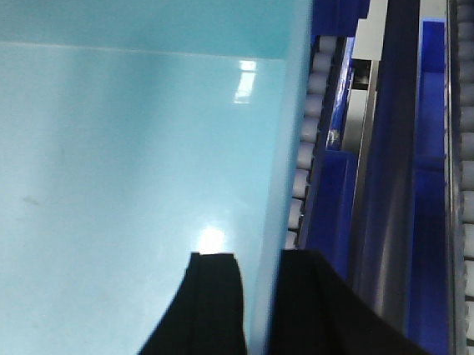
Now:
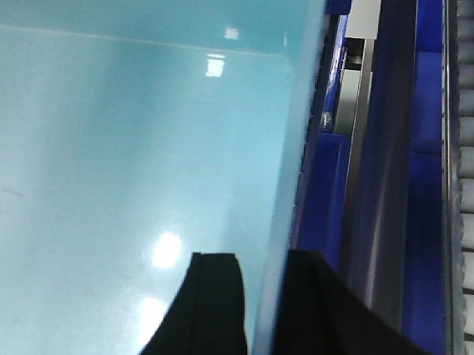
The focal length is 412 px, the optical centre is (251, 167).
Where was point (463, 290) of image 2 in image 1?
[465, 297]
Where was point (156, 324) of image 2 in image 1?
hidden
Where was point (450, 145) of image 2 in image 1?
[452, 159]
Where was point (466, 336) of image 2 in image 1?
[468, 341]
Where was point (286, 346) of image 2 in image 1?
on the gripper
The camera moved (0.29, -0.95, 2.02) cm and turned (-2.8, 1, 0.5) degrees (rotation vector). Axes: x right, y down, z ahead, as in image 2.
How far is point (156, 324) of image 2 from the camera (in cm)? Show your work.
In image 1: hidden, so can't triangulate
Depth by eye ≈ 21.6 cm
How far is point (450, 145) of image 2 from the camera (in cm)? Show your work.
In image 1: (452, 159)
Lens distortion: small
With the camera's turn undone = (452, 159) rotated by (2.8, -1, -0.5) degrees = (443, 137)
Shift in y = 137 - 145 = -8 px, too small to triangulate
Depth by eye ≈ 41.7 cm
